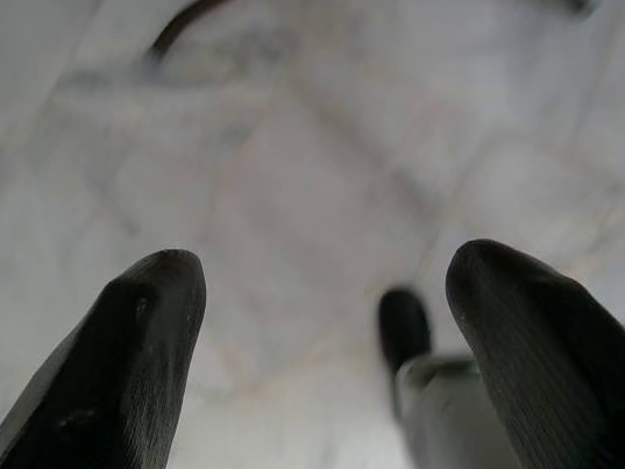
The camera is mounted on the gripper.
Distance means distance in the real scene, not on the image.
The direct distance between pixel [412, 155] and pixel [99, 207] works out to 48.7 centimeters.
The segment joining pixel [420, 118] and pixel [385, 157] has a length of 8.0 centimeters.
Measured from the camera, pixel [385, 157] is 67.4 centimeters away.
Checking pixel [412, 155] against pixel [49, 23], the one with less depth is pixel [412, 155].
From the viewpoint of this photo, pixel [420, 118] is 68.6 centimeters away.
The camera sees pixel [99, 207] at a depth of 72.8 centimeters.
